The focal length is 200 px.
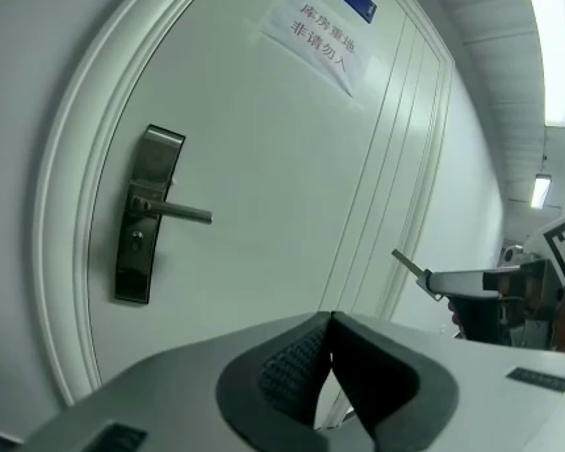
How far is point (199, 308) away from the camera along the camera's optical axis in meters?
0.428

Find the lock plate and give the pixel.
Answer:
(141, 217)

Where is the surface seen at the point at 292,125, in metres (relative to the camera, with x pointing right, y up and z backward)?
(0.017, 0.233, -0.430)

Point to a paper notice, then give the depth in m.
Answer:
(322, 34), 0.393 m

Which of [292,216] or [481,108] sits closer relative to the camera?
[292,216]

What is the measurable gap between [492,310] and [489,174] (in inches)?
89.81

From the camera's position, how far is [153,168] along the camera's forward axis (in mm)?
333

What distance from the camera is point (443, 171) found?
781 millimetres

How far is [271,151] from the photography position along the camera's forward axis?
42.7cm

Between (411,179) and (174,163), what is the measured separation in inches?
30.70

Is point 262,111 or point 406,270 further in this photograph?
point 406,270

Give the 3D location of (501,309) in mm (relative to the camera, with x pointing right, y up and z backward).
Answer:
(231, -98, -127)

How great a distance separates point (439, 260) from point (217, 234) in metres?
1.213

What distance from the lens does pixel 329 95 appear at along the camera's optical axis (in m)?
0.447

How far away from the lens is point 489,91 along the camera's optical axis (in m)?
0.922

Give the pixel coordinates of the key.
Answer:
(407, 266)

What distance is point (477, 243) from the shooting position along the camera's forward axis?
4.669ft

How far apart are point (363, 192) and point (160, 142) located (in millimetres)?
528

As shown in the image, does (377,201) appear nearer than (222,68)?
No

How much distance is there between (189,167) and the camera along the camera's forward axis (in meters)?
0.369
